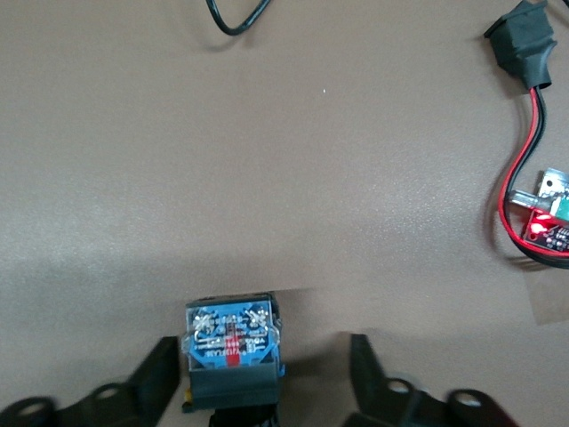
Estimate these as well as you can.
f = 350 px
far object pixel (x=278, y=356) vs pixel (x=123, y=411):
Pixel (x=278, y=356)
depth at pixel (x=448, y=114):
6.4 inches
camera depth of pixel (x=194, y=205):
6.3 inches
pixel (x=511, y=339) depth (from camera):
6.1 inches
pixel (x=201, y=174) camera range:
6.4 inches
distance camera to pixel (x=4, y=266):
6.3 inches
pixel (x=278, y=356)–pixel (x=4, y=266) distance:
5.3 inches
